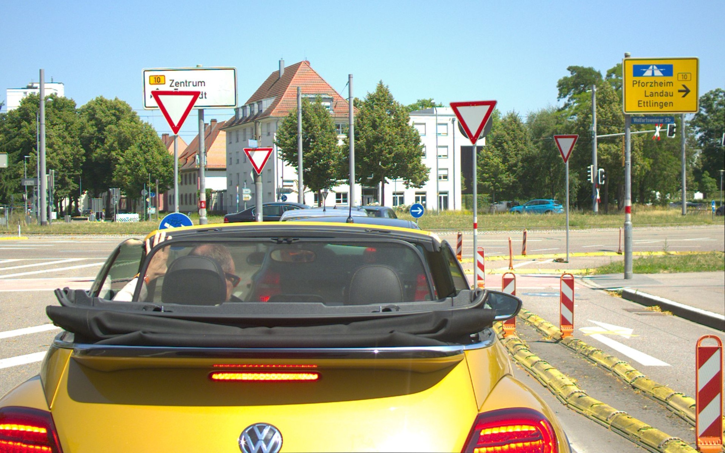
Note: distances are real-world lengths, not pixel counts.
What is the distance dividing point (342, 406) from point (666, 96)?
23181 mm

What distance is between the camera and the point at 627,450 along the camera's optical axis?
26.8 feet

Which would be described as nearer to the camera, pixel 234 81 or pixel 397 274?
pixel 397 274

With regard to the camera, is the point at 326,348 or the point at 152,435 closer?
the point at 152,435

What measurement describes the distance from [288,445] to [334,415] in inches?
5.9

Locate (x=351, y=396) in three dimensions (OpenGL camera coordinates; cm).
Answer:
(-2, -46, -348)

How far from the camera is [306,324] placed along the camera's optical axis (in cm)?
455

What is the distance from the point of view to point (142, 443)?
339 cm

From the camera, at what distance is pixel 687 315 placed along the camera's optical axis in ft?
60.2

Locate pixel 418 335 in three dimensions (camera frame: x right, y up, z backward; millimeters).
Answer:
(168, -324, -3733)

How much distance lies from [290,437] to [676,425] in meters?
6.32

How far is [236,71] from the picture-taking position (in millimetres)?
25570

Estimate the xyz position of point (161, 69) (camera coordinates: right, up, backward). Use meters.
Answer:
(-3.90, 2.98, -25.48)

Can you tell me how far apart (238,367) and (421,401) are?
52 centimetres

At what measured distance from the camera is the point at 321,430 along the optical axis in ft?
11.2

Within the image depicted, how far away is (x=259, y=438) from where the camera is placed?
3368mm

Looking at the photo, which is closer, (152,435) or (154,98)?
(152,435)

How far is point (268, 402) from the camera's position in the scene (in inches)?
137

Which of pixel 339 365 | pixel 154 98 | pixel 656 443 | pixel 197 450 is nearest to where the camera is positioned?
pixel 197 450

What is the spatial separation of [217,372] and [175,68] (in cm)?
2234

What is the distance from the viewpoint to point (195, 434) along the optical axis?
3.39 metres

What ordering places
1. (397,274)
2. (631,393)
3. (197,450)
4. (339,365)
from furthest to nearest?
(631,393) → (397,274) → (339,365) → (197,450)

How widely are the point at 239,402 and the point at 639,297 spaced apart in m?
18.6
